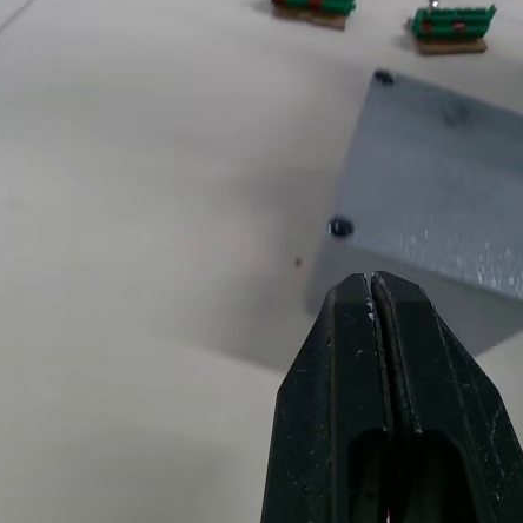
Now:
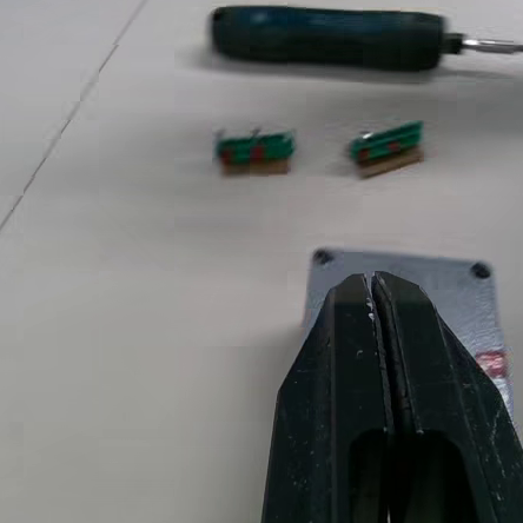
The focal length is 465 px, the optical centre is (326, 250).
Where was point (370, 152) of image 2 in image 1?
[433, 26]
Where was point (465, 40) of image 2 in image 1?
out of view
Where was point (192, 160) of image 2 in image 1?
out of view
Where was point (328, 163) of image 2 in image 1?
[386, 31]
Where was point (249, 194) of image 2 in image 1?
[299, 41]
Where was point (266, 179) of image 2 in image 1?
[320, 31]
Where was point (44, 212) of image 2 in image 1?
[80, 8]
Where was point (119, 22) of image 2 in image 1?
out of view
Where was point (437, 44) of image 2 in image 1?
out of view
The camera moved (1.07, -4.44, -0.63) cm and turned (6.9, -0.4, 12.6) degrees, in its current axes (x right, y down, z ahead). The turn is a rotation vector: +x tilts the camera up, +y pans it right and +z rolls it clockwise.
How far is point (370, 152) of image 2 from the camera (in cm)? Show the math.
Same point in image 1: (433, 26)
Lens distortion: small
Without the rotation = (433, 26) rotated by (-6.9, 0.4, -12.6) degrees = (388, 74)
Shift in y = 74 - 152 = -78 px
Pixels from centre = 74 - 250 = -176 px
Depth = (focal length × move down - pixels from centre × move ahead) / shift = (465 × (-4.44) - (-176) × (-0.63)) / (-78) = (-2064.6 - 110.88) / (-78) = -2175.48 / (-78) = 27.9 cm
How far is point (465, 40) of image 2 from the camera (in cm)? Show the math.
Same point in image 1: out of view, so can't triangulate
Depth by eye ≈ 34.8 cm
